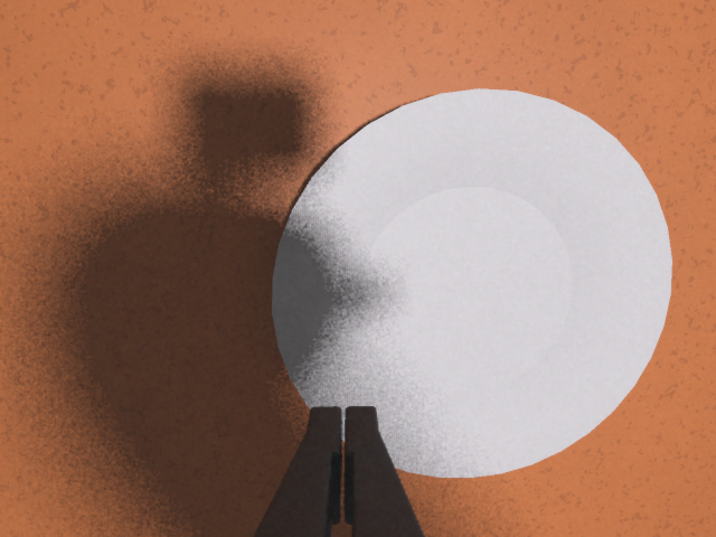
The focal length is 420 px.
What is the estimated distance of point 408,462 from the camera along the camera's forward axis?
0.712 feet

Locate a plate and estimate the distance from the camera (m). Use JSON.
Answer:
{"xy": [473, 280], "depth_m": 0.210}

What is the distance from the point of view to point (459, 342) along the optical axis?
21.7cm

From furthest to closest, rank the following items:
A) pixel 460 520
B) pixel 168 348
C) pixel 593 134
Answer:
pixel 460 520, pixel 168 348, pixel 593 134

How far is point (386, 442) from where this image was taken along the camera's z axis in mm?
216

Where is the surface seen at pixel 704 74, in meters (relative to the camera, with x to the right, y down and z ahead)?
(0.162, -0.091, 0.196)

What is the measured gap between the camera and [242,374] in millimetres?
220

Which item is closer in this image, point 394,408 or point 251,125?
point 251,125

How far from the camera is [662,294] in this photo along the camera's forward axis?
20.2 centimetres

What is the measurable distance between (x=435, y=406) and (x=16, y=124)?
24.1 cm

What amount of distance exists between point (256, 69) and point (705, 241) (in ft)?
0.78

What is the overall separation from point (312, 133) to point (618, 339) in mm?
181

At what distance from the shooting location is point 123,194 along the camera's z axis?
0.20 metres

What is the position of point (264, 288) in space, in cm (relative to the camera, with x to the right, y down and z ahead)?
(-4.7, 1.0, 21.0)

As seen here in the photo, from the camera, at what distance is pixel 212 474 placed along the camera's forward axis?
0.23 m

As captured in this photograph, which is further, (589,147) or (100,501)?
(100,501)

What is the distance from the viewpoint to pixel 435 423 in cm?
22.0

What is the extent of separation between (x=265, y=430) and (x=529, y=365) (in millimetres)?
145
